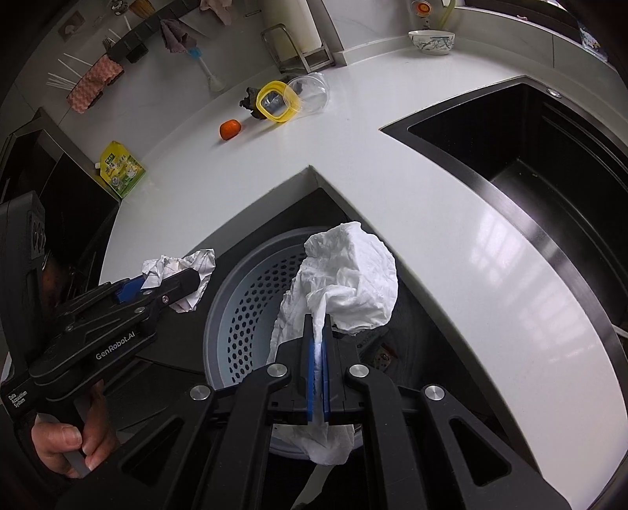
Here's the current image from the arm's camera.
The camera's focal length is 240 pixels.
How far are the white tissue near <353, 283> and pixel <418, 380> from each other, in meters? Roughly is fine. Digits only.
0.13
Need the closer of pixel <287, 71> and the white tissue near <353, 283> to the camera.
white tissue near <353, 283>
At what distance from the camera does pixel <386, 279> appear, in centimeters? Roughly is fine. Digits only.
14
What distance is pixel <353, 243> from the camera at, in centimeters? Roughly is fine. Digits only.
14
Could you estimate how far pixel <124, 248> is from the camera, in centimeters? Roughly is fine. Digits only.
37
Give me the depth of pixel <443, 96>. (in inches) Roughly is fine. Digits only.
10
